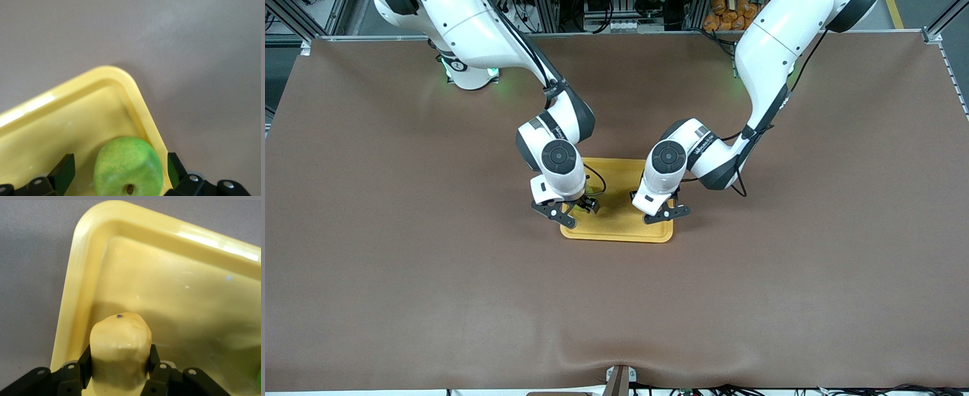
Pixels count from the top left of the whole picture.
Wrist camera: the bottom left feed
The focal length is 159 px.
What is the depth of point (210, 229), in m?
0.161
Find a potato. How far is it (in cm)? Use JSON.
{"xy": [120, 350], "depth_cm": 12.4}
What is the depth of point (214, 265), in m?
0.169
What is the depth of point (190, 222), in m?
0.159
